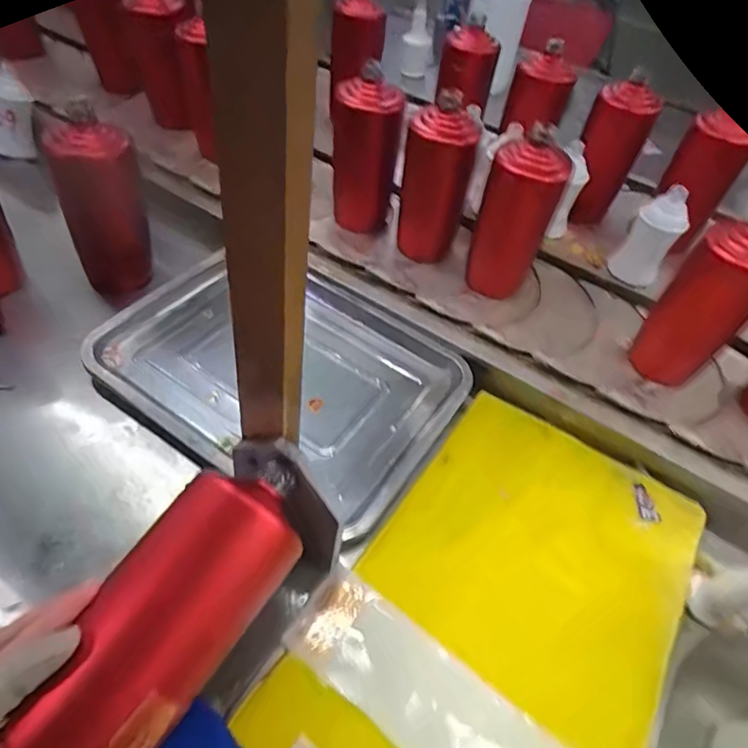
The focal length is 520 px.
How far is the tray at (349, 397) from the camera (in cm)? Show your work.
Endpoints: (119, 311), (414, 478)
Actual span ≈ 35.6 cm
Apparent span = √((414 - 119)² + (478 - 311)²) = 339 px
Depth = focal length · actual span / apparent span = 520 · 35.6 / 339 = 54.6 cm
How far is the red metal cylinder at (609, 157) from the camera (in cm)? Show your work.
Endpoints: (642, 72), (568, 220)
Actual span ≈ 24.1 cm
Apparent span = √((642 - 568)² + (220 - 72)²) = 165 px
Depth = focal length · actual span / apparent span = 520 · 24.1 / 165 = 76.0 cm
